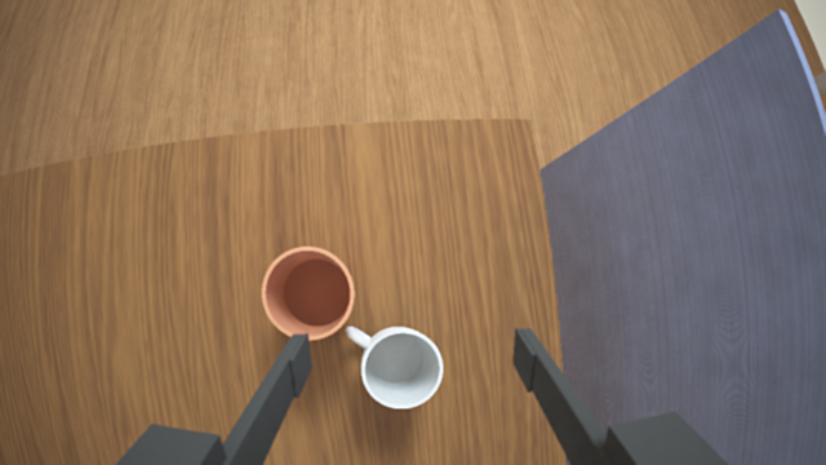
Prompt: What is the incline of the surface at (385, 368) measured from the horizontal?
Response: approximately 0°

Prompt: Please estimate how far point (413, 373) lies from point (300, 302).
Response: approximately 17.4 centimetres

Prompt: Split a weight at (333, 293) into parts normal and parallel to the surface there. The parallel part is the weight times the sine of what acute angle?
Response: approximately 0°

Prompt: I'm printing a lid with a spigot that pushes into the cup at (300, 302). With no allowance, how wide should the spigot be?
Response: approximately 8.8 centimetres

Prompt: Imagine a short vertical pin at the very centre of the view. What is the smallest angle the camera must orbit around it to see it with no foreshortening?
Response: approximately 78°

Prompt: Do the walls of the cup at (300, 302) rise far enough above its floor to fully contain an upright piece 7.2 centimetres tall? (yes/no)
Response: yes

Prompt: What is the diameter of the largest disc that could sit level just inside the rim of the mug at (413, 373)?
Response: approximately 8.3 centimetres

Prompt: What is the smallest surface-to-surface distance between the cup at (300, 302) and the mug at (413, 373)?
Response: approximately 0.9 centimetres

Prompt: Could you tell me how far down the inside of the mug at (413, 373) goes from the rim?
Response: approximately 8.9 centimetres

